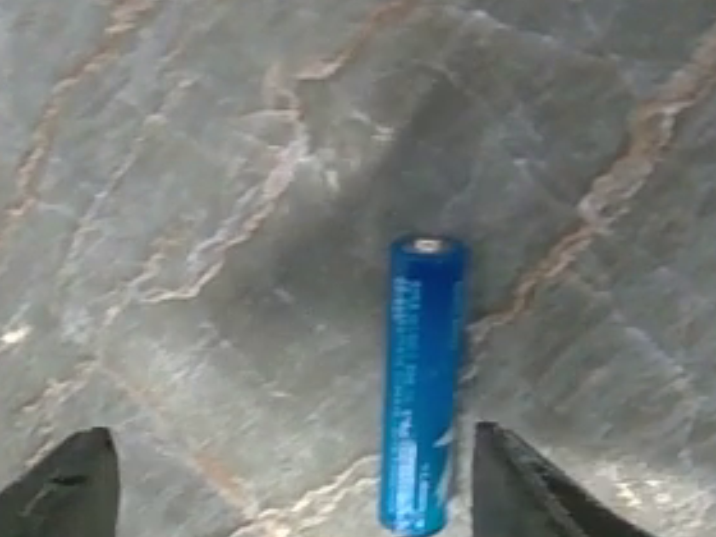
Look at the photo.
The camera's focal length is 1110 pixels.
Input: Depth reading at the slim blue battery near <418, 382>?
(a) 82 millimetres (b) 150 millimetres (c) 45 millimetres (d) 275 millimetres
Output: (b)
Input: More than 65 millimetres between the camera and the spot at pixel <185, 19>?
(a) No (b) Yes
Output: (b)
Input: What distance separates the spot at pixel <484, 384> from the camera?
(a) 273 millimetres (b) 157 millimetres (c) 476 millimetres (d) 827 millimetres
Output: (b)
